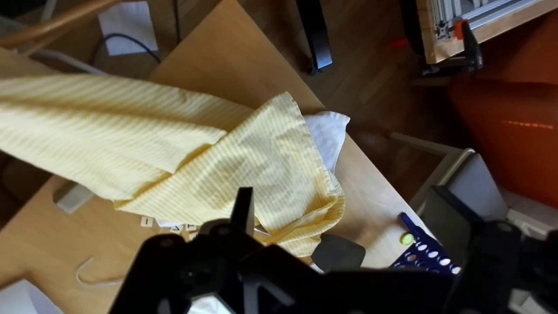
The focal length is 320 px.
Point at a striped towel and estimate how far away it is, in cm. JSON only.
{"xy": [161, 145], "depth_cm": 41.6}
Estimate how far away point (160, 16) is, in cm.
115.9
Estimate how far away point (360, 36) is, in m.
1.427
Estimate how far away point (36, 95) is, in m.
0.294
